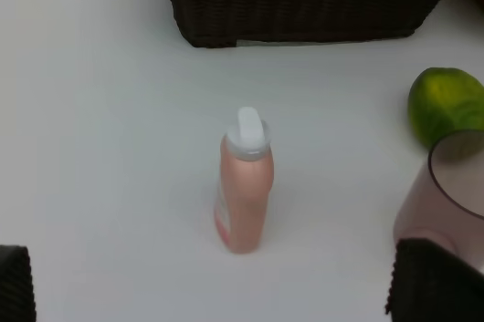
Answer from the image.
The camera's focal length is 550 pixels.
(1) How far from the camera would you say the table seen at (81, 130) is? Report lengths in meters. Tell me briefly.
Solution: That's 0.470 metres.
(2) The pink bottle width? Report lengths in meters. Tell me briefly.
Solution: 0.035 metres, roughly.
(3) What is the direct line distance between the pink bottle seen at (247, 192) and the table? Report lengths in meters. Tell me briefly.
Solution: About 0.185 metres apart.
